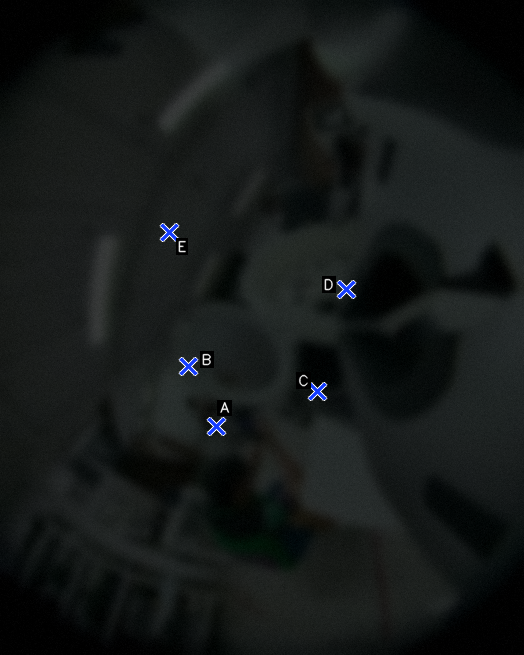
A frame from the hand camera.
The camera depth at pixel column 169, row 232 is 80.9 inches.
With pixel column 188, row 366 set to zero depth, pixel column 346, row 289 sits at -6.0 inches.
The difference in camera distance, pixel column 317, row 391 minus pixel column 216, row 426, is -100.8 inches.
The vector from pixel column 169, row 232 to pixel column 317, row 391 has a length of 114.2 inches.
